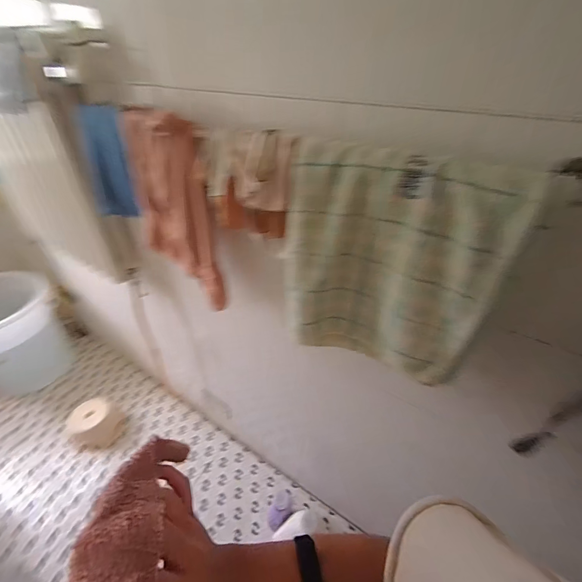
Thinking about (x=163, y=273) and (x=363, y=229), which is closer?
(x=363, y=229)

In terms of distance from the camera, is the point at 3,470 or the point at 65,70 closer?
the point at 65,70

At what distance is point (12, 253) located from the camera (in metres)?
1.654

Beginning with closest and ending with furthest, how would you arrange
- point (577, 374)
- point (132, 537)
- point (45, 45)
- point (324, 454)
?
point (132, 537) → point (577, 374) → point (45, 45) → point (324, 454)

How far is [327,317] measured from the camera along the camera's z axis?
550mm

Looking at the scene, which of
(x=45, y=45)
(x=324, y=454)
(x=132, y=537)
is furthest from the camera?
(x=324, y=454)

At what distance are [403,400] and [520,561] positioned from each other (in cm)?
74.3

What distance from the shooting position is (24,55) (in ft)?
2.023

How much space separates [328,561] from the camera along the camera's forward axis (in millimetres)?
364

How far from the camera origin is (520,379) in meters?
0.541

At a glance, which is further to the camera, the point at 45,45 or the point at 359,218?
the point at 45,45

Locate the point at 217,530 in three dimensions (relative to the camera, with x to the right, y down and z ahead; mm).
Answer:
(-301, 978, 1167)

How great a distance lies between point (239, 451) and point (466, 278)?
136.8 cm

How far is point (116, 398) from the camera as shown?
1.561 meters

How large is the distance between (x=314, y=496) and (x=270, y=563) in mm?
1119

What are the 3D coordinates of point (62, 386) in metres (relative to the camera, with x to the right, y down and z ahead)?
(-1.323, 0.552, 1.659)

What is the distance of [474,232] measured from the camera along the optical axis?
1.165 feet

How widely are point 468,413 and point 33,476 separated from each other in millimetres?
1790

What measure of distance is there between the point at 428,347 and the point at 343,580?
0.324m

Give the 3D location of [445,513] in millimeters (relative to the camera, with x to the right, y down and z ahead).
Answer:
(146, 211, 271)

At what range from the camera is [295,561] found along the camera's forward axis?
0.309 meters

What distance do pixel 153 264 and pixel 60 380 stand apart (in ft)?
4.170

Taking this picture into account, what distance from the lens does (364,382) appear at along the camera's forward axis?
3.372ft
